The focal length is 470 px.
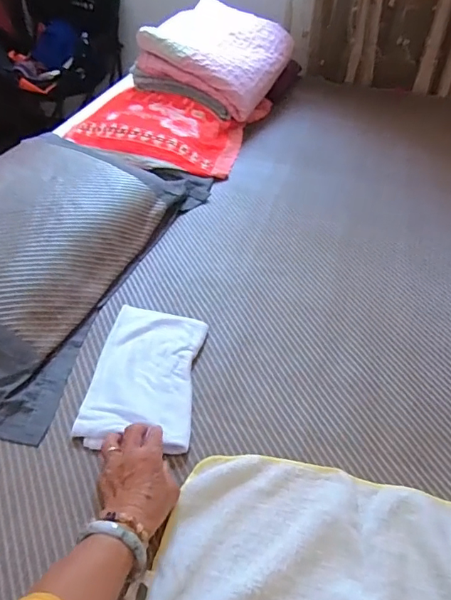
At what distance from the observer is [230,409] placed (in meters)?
0.683

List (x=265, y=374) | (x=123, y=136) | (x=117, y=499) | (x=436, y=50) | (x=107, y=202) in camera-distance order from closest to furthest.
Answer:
(x=117, y=499), (x=265, y=374), (x=107, y=202), (x=123, y=136), (x=436, y=50)

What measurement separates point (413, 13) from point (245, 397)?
1452mm

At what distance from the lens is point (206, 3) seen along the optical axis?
5.091 ft

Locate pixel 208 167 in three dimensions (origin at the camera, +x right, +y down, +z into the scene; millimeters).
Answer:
(-42, -329, 1157)

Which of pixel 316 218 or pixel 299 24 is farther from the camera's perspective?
pixel 299 24

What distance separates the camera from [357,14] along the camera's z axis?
1.570 meters

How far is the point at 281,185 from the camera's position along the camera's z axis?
1.147 meters

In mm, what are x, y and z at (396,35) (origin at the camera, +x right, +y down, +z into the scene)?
(568, -878, 1565)

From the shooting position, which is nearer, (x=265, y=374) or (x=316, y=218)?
(x=265, y=374)

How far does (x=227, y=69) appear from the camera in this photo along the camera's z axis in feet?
4.272

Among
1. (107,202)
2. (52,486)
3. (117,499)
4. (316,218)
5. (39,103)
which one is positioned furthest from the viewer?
(39,103)

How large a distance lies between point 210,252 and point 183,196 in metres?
0.164

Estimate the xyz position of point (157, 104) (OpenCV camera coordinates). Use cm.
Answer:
(-18.5, -53.1, 126.7)

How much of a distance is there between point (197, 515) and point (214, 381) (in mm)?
207

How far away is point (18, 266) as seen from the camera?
0.738 metres

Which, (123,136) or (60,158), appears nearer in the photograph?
(60,158)

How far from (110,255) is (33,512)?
1.488ft

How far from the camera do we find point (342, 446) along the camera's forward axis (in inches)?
25.43

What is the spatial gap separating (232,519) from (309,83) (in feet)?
5.280

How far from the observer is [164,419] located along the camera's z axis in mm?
642

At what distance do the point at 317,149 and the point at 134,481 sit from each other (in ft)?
3.451

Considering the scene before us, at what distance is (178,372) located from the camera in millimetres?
705
